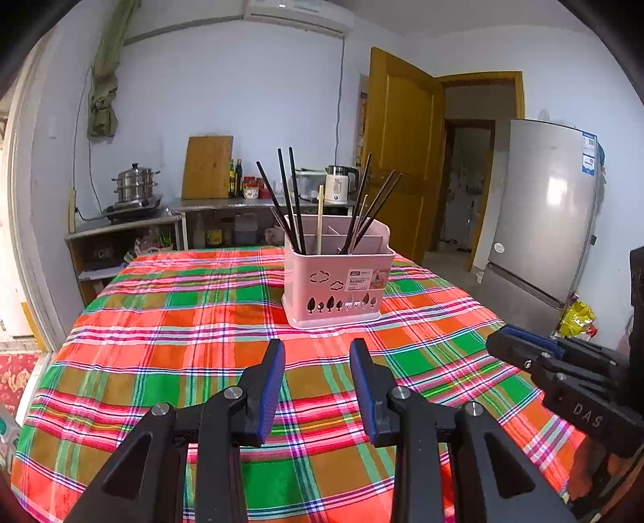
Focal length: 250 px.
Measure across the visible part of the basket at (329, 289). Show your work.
True size ≈ 17.3 cm
Opposite edges: (335, 326), (341, 216)
Apparent size = √((341 - 335)² + (326 - 216)²) = 110 px
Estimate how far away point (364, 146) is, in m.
1.477
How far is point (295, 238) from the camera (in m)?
0.302
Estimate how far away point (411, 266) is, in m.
0.562
